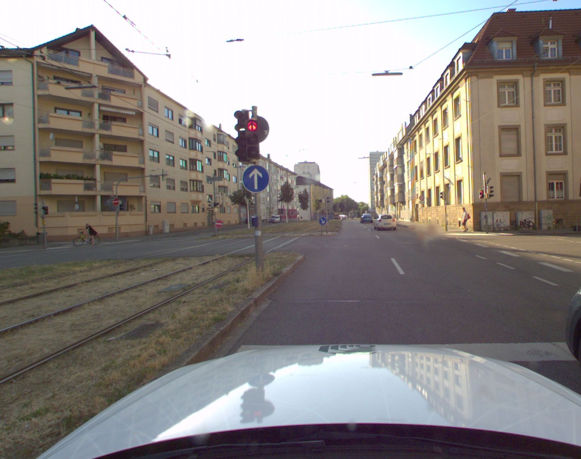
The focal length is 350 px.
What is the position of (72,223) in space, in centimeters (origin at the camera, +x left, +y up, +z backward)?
(1828, 58, -3315)

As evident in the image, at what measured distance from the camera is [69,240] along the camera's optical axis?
3311cm

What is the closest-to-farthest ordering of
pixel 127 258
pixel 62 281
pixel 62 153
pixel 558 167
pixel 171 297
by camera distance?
pixel 171 297 → pixel 62 281 → pixel 127 258 → pixel 558 167 → pixel 62 153

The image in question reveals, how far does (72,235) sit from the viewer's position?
33223mm

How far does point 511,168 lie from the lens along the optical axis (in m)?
22.5

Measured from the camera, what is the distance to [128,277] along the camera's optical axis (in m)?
9.64

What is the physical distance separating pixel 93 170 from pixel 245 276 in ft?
105

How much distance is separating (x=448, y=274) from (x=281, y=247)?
29.1ft

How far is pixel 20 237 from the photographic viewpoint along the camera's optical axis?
3016cm

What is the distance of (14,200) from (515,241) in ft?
127

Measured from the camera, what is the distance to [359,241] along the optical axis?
1809 cm

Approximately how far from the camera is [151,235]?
38615 mm

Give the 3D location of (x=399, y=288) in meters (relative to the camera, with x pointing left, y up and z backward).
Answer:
(-2.23, -1.18, -6.75)

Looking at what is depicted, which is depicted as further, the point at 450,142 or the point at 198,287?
the point at 450,142

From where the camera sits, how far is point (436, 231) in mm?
25196

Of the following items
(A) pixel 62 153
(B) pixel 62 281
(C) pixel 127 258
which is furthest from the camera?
(A) pixel 62 153

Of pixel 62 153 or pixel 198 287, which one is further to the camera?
pixel 62 153

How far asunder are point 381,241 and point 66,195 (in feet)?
92.4

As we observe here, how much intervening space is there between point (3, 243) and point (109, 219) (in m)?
7.20

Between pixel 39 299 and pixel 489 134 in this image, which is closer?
pixel 39 299

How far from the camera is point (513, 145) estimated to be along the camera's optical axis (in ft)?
74.1

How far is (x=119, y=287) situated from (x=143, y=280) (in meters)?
0.76

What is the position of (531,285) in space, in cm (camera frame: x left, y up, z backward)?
(-498, -115, -651)
